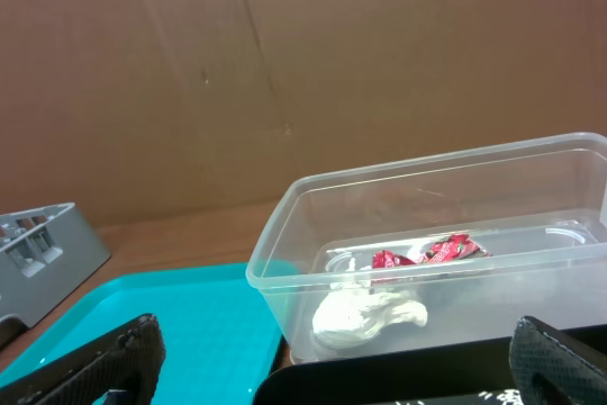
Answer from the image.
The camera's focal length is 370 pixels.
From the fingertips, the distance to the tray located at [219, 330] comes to 326 millimeters.
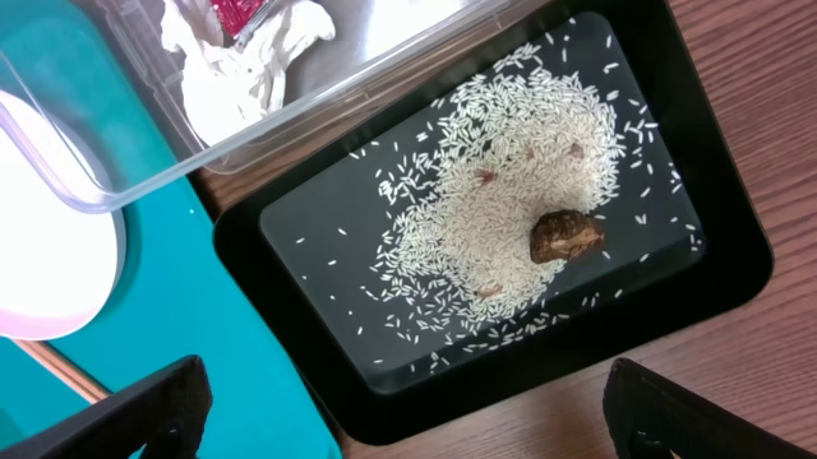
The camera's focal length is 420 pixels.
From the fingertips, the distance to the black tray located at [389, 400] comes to 234 millimeters.
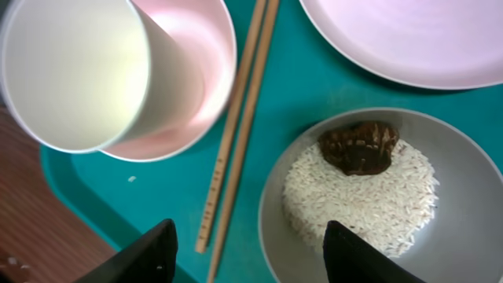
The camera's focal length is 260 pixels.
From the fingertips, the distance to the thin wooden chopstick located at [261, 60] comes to 123 millimeters.
